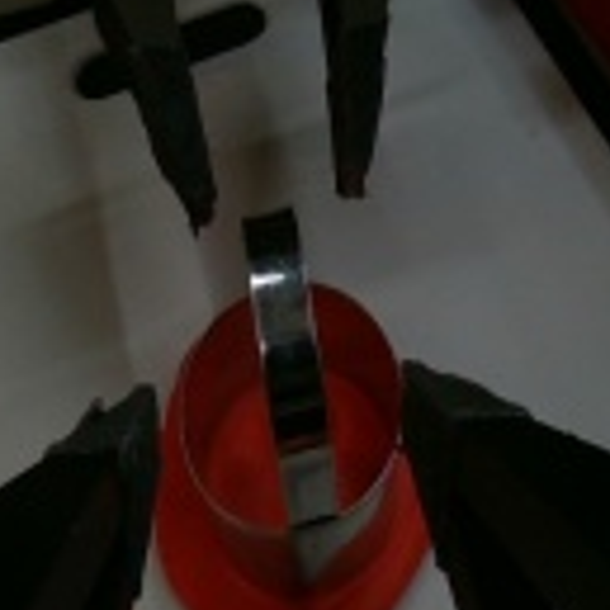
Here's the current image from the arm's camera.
- the spot at pixel (172, 517) z distance from camera: 20.1 cm
- the spot at pixel (59, 508) depth: 9.3 cm
- the spot at pixel (579, 115) vs the spot at pixel (479, 494) closest: the spot at pixel (479, 494)
- lens-to-spot at pixel (427, 167) distance: 27.3 cm
- the spot at pixel (305, 588) to the spot at pixel (427, 167) dist: 13.2 cm
- depth at the spot at pixel (252, 498): 20.9 cm
- estimated depth of the spot at pixel (305, 588): 18.8 cm
- real distance the spot at pixel (252, 498) to the spot at pixel (59, 508): 11.9 cm
